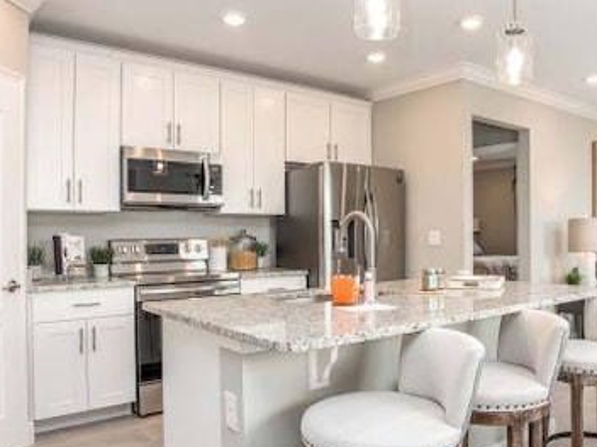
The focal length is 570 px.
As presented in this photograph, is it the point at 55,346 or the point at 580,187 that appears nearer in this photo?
the point at 55,346

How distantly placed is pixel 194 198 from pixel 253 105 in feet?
3.09

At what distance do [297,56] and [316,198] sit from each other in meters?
1.10

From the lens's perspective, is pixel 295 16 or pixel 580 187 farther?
pixel 580 187

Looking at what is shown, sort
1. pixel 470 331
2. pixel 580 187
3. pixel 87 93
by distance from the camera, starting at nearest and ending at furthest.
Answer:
1. pixel 470 331
2. pixel 87 93
3. pixel 580 187

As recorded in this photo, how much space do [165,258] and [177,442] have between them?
221 centimetres

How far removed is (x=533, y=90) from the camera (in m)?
5.13

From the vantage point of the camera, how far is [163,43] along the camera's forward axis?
167 inches

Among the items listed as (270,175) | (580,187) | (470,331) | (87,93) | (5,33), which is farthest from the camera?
(580,187)

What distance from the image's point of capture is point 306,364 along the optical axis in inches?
81.0

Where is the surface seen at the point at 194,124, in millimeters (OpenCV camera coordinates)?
(-758, -734, 4365)

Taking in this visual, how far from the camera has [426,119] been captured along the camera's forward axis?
4.84 metres

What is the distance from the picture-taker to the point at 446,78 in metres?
4.63

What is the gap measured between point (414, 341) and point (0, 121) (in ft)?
8.36

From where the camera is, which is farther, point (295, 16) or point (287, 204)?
point (287, 204)

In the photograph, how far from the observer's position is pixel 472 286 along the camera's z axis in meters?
2.74

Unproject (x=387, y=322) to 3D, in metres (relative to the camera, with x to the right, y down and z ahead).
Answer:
(0.29, 0.32, 1.81)

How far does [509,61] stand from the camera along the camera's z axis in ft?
8.49

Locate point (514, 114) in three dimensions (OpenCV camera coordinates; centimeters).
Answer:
(197, -100, 501)

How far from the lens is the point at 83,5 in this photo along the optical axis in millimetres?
3620

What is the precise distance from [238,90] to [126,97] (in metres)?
0.87

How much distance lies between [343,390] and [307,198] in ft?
8.27

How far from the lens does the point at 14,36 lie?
11.1ft
